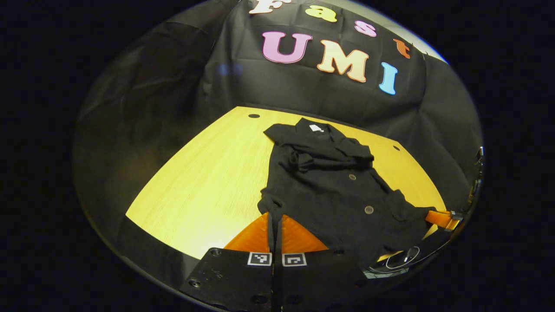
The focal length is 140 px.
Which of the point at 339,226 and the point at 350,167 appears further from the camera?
the point at 350,167

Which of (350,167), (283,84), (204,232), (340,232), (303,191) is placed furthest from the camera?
(283,84)

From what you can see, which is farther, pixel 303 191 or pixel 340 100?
pixel 340 100

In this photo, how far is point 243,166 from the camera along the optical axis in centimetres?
30.7

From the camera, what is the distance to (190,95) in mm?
613

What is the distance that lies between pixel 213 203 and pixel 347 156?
35.3 cm

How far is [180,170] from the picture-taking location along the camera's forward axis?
0.26m

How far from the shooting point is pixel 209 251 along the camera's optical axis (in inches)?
2.43

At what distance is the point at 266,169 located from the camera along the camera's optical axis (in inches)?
12.22

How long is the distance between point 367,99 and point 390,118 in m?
0.24

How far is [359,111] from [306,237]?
970mm

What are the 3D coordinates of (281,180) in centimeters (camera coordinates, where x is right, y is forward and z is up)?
(0.9, 27.7, -5.4)

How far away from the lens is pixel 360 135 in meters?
0.61

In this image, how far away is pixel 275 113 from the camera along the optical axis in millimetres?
695

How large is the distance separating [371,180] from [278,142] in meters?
0.30

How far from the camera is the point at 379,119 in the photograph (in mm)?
756

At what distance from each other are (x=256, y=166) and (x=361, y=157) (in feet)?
0.93

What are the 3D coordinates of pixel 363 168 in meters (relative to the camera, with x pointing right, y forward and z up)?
(0.257, 0.352, -0.037)

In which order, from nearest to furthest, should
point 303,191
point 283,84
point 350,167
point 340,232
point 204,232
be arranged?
point 204,232
point 340,232
point 303,191
point 350,167
point 283,84

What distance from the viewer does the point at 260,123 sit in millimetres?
552

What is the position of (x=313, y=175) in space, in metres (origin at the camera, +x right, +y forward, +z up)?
(0.084, 0.302, -0.048)

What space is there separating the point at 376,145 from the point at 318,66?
0.62 meters
